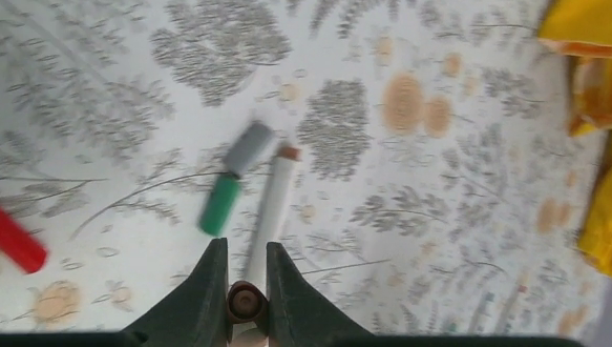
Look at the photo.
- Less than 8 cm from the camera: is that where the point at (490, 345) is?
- Yes.
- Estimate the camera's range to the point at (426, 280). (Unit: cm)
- Approximately 36.8 cm.
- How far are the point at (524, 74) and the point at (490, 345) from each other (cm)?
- Approximately 41.9 cm.
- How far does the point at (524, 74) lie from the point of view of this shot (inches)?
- Approximately 16.0 in.
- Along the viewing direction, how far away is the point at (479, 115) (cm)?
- Approximately 37.3 cm.
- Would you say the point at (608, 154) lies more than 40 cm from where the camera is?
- Yes.
